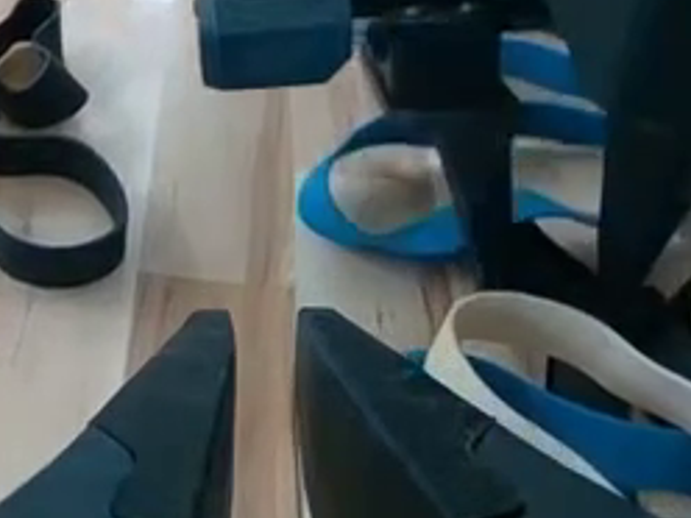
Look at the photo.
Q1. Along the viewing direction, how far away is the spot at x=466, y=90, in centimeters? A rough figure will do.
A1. The distance from the camera to the spot at x=466, y=90 comes out to 22 cm.

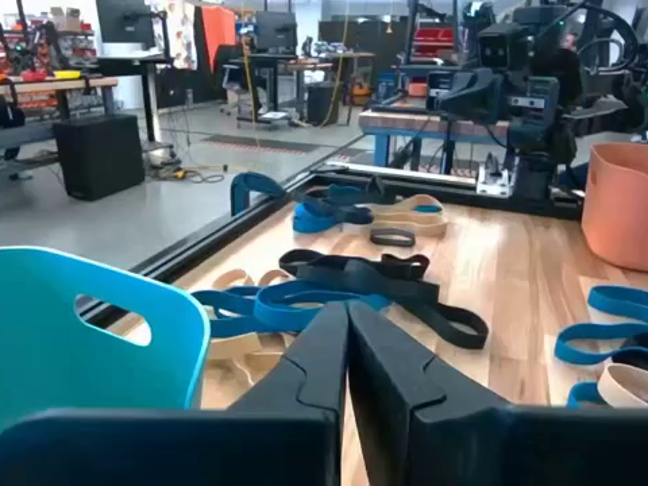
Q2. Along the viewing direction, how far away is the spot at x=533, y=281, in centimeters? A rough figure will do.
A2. The distance from the camera to the spot at x=533, y=281 comes out to 49 cm.

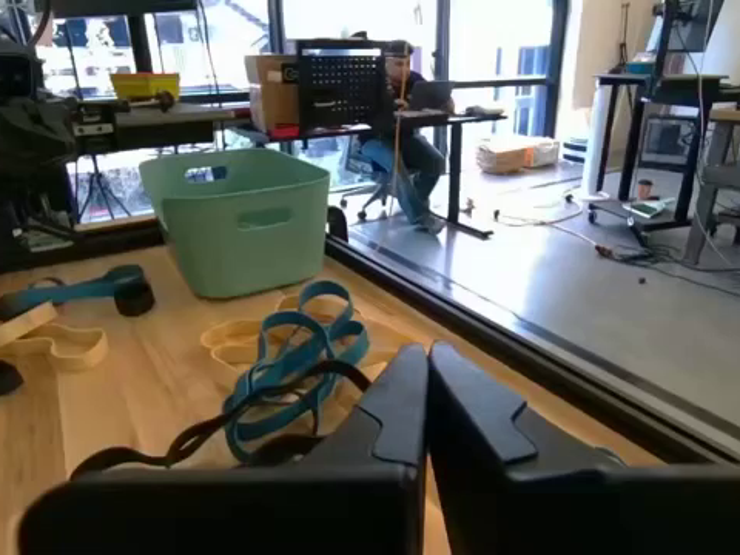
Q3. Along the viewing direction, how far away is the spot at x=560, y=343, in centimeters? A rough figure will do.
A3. The distance from the camera to the spot at x=560, y=343 comes out to 211 cm.

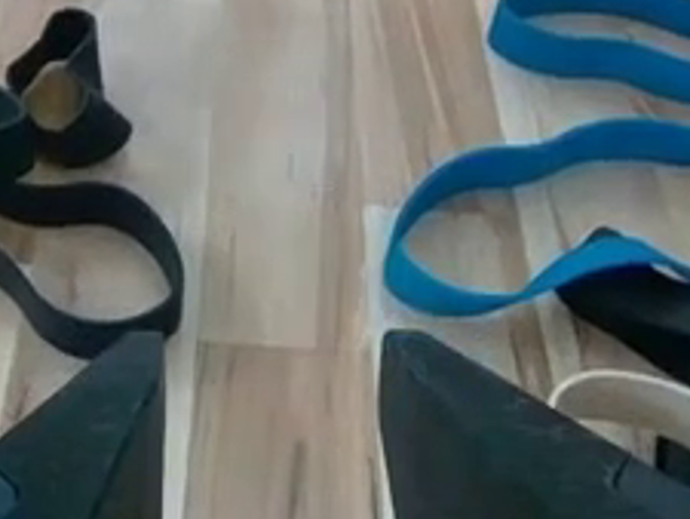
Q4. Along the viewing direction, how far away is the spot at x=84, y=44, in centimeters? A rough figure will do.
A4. The distance from the camera to the spot at x=84, y=44 comes out to 28 cm.

